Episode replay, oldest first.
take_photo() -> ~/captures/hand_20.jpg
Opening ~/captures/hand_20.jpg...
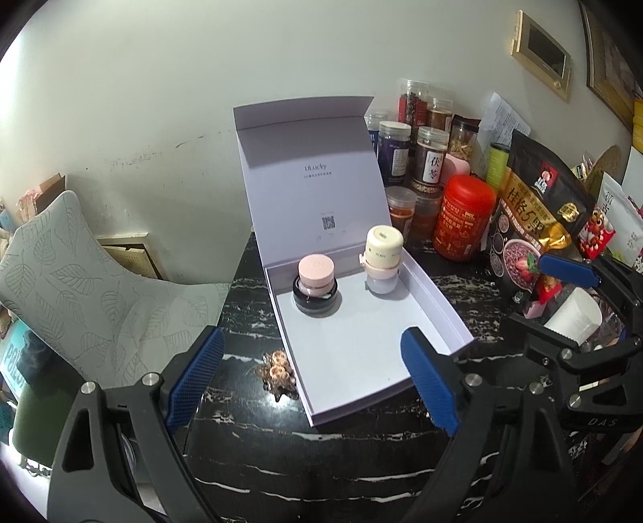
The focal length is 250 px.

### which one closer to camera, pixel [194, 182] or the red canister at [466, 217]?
the red canister at [466, 217]

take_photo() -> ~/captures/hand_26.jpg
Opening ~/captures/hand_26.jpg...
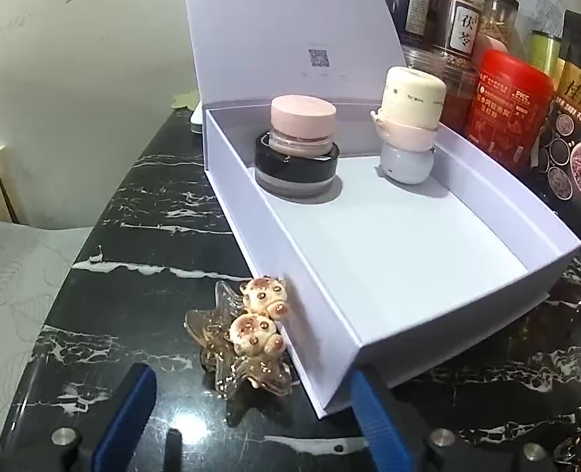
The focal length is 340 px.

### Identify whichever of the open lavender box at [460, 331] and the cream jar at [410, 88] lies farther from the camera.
the cream jar

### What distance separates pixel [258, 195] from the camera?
around 0.162 m

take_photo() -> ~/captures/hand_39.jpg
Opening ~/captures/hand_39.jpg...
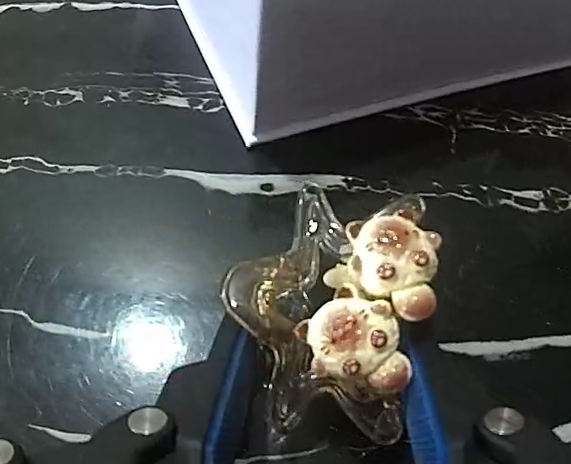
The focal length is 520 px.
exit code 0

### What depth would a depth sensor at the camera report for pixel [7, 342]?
around 0.128 m

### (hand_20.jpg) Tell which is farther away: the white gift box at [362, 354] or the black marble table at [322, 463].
the white gift box

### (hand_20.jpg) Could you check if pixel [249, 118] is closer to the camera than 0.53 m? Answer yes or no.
yes

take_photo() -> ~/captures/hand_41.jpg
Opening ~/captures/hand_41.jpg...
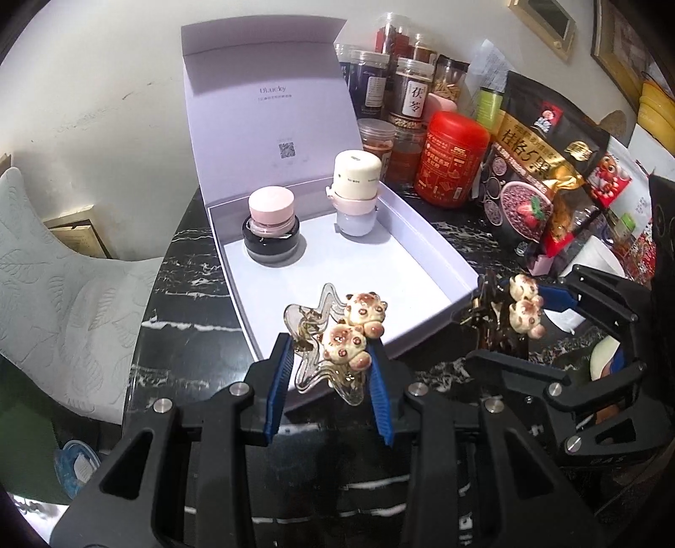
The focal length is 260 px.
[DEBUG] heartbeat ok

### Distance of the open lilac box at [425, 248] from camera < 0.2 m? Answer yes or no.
no

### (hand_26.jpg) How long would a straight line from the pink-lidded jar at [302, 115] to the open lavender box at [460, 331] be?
around 0.171 m

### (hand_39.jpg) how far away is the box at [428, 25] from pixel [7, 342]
around 0.162 m

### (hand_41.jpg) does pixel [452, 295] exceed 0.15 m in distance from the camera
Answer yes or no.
yes

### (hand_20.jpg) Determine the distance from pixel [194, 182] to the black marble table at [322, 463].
around 0.652 m

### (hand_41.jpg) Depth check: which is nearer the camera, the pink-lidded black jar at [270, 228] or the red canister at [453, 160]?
the pink-lidded black jar

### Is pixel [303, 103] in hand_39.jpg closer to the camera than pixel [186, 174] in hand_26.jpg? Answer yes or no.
yes

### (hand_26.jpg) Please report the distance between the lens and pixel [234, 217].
around 0.225 m

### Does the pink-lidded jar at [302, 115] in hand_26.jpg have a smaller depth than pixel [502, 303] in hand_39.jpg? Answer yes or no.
no

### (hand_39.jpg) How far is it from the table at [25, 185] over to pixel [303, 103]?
around 0.097 m

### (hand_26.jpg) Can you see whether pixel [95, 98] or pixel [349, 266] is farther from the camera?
pixel [95, 98]

